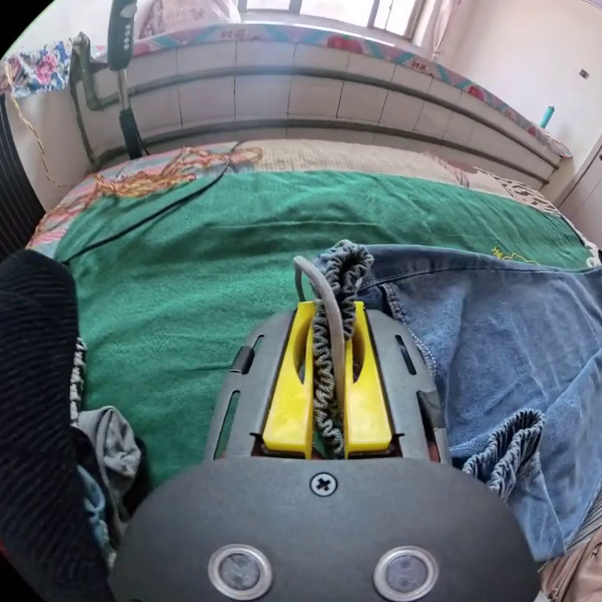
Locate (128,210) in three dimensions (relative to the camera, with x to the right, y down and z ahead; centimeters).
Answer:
(-28.7, -14.7, 31.2)

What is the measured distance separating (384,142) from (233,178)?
1036 mm

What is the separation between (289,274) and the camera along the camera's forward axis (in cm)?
28.6

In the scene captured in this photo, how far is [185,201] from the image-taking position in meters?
0.332

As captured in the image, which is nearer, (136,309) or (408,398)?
(408,398)

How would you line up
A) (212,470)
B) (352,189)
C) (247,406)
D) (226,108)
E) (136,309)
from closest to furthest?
(212,470) < (247,406) < (136,309) < (352,189) < (226,108)

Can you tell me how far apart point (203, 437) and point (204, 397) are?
0.037m

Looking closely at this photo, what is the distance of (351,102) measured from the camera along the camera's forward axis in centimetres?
80.7

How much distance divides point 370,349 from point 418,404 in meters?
0.030

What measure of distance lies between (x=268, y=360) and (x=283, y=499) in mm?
52

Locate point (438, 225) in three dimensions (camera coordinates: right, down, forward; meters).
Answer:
(0.247, -0.141, 0.365)

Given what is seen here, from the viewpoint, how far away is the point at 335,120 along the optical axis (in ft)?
2.880

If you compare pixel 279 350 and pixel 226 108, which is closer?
pixel 279 350

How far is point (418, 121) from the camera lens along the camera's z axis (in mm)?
909

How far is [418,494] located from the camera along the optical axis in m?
0.039

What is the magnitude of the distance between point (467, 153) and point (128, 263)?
1798 mm

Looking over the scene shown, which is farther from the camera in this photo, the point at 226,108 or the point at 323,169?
the point at 226,108

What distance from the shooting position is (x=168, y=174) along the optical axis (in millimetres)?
362

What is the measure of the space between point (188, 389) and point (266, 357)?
16.3cm

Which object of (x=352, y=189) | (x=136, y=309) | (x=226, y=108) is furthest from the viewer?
(x=226, y=108)

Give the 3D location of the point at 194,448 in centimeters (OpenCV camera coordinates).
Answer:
(-10.0, 13.1, 17.6)

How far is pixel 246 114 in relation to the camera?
2.561 ft

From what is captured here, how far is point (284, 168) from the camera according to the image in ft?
1.460
